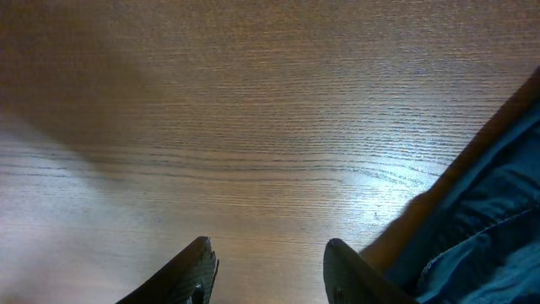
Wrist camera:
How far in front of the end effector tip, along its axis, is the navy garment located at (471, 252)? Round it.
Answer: approximately 8 cm
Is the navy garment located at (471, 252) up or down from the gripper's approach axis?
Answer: down
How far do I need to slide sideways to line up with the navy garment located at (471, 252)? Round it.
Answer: right: 15 cm
